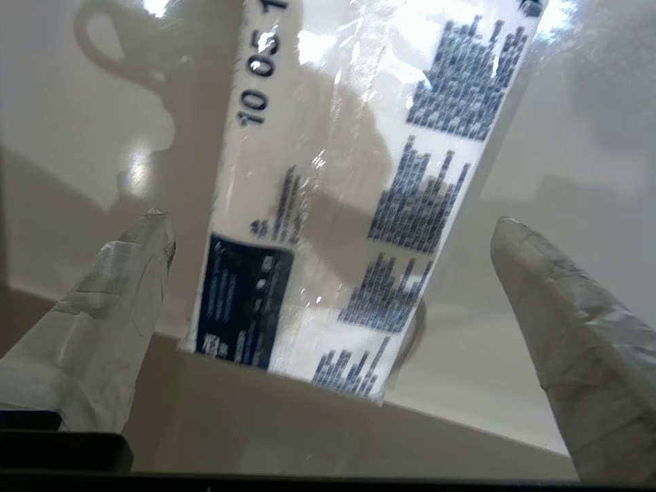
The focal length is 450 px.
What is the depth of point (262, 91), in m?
0.177
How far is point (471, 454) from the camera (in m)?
0.258
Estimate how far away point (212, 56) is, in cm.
20.8
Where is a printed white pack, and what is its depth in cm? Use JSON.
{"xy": [373, 79], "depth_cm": 17.2}
